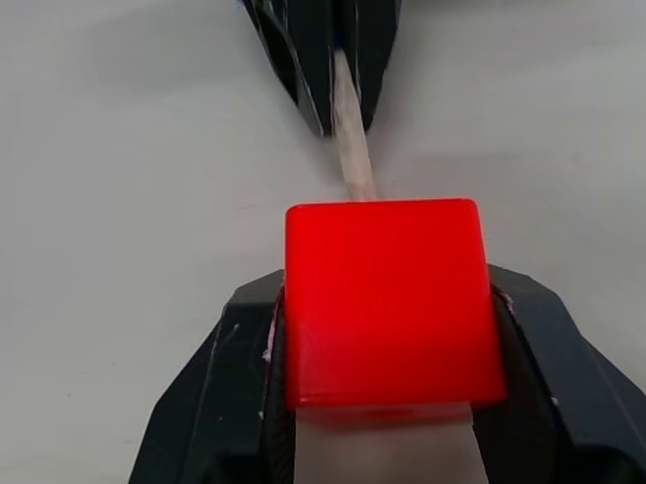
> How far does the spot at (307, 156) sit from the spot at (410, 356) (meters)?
Approx. 0.058 m.
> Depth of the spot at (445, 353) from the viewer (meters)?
Approx. 0.071 m.
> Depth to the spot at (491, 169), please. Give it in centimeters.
Approx. 11.4 cm.
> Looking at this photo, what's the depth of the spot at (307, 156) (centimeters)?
Approx. 11.7 cm.
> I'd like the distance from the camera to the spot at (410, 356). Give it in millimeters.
Approx. 71 mm.
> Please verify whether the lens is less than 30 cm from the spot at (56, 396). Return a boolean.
True
